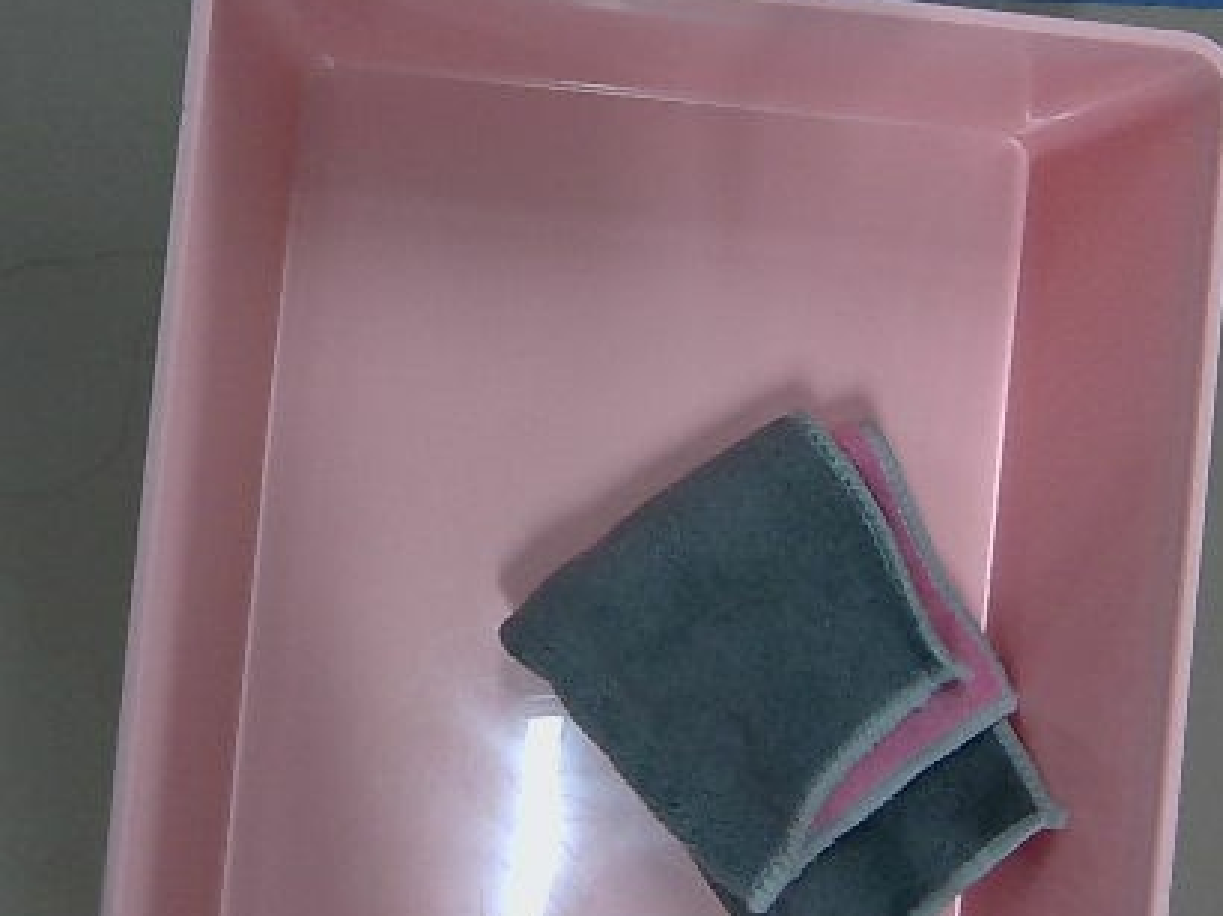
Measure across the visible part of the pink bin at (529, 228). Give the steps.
Real size ≈ 24.7 cm
Opposite edges: (147, 478), (1196, 577)
Apparent size = √((1196 − 147)² + (577 − 478)²) = 1054 px
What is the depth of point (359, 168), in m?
0.413
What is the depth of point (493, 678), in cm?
41.6
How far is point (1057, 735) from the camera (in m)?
0.380
